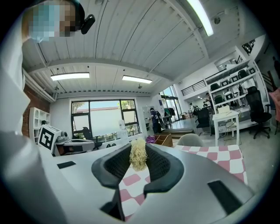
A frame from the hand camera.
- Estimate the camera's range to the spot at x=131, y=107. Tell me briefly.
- 405 cm from the camera.
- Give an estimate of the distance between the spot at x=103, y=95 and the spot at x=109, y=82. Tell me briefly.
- About 91 cm.
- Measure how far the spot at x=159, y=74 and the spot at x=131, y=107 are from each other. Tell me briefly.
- 245 cm
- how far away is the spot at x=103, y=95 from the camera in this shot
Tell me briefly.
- Depth: 308 cm.
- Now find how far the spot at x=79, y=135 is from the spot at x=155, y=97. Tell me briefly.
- Around 514 cm.
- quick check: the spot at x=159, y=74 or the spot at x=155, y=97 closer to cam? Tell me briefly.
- Going with the spot at x=159, y=74.
